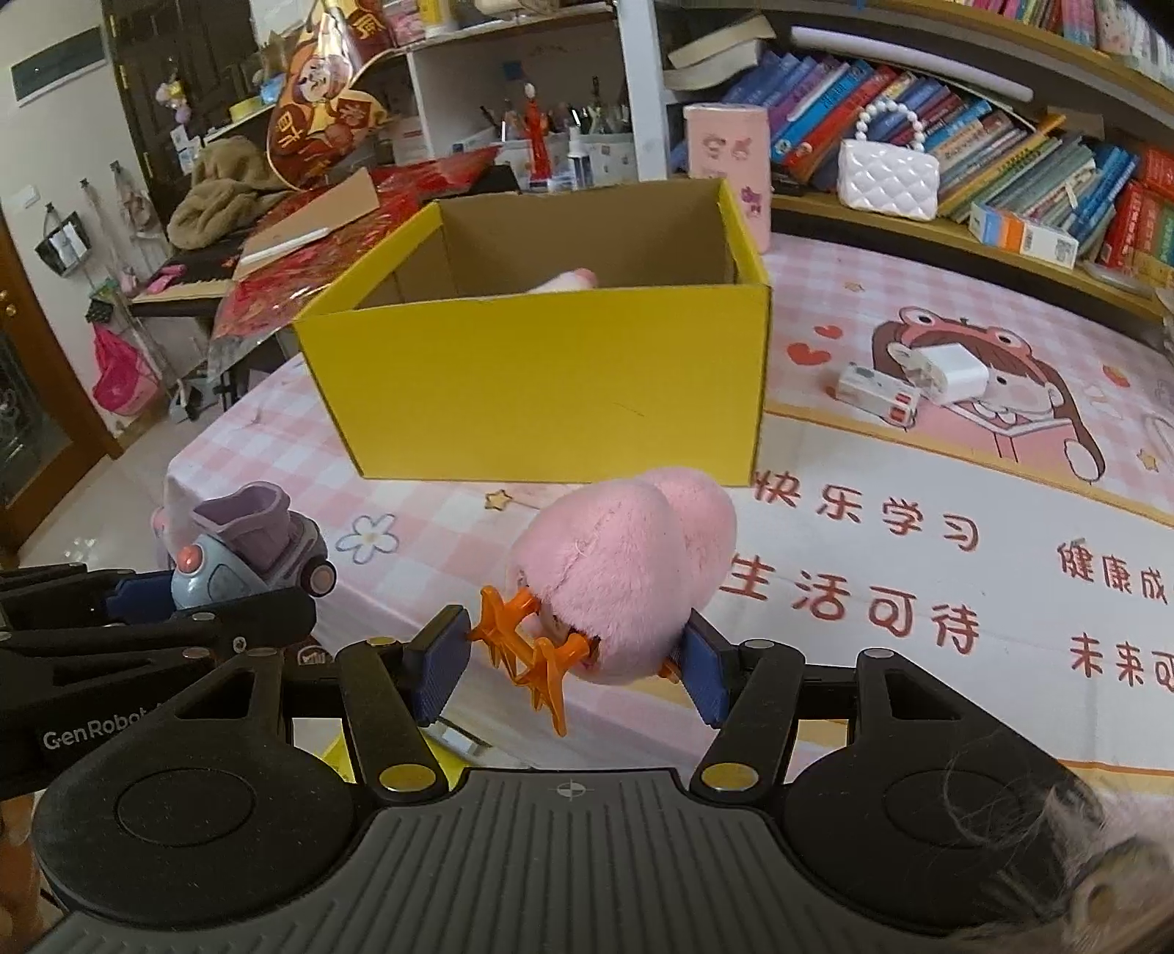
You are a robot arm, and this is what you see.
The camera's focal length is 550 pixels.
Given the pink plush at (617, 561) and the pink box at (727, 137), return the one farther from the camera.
The pink box lies farther out.
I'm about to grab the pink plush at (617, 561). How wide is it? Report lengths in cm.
The pink plush at (617, 561): about 3.8 cm.
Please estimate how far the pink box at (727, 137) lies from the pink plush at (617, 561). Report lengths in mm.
About 495 mm.
